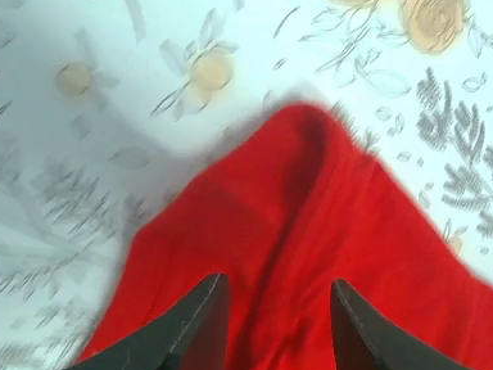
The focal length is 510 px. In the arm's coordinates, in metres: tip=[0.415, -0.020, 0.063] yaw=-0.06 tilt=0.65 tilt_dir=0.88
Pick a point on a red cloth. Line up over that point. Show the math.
Red cloth: at (297, 211)
Spot straight below the gripper: (232, 241)
Offset right in the picture ≈ 0.025 m
Offset up in the picture ≈ 0.010 m
Picture right, in the arm's axes = (cos(yaw), sin(yaw)) = (cos(-0.06), sin(-0.06)) = (0.998, -0.060)
Picture up, in the arm's axes = (-sin(yaw), cos(yaw)) = (0.060, 0.998)
Move = offset right · picture right + offset up · picture up = 0.025 · (0.998, -0.060) + 0.010 · (0.060, 0.998) = (0.026, 0.008) m
Target = tip + move = (0.415, -0.020) + (0.026, 0.008) = (0.441, -0.012) m
Length of the move = √(0.026² + 0.008²) = 0.027 m
Lined up before moving (within 0.02 m)? 0.027 ≥ 0.02, so no
